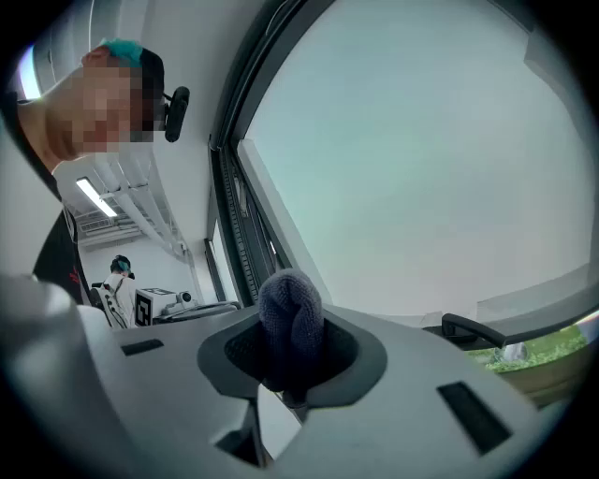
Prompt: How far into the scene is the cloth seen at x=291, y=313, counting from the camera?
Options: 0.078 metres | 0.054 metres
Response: 0.078 metres

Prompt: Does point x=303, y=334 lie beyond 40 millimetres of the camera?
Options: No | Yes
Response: Yes

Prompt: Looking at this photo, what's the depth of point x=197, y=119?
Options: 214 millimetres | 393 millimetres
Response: 393 millimetres

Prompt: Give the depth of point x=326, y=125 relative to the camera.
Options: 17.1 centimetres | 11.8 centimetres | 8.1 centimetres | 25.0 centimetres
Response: 25.0 centimetres

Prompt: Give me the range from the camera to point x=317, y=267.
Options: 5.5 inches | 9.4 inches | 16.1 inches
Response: 16.1 inches

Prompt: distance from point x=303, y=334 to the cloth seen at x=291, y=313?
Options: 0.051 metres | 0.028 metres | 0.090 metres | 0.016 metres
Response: 0.016 metres

